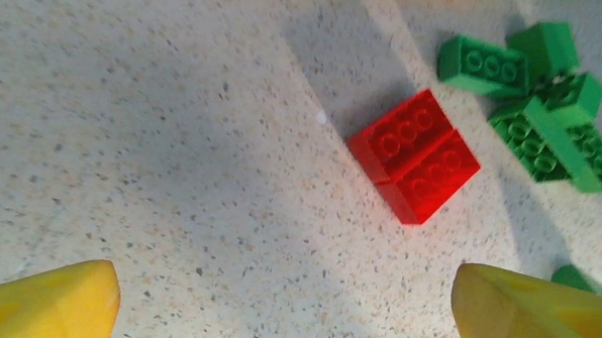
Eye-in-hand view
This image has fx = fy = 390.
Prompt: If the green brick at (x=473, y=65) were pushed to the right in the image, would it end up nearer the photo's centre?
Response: No.

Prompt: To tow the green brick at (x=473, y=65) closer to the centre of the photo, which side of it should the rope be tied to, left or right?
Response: Left.

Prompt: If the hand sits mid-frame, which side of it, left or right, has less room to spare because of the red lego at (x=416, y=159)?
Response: Right.

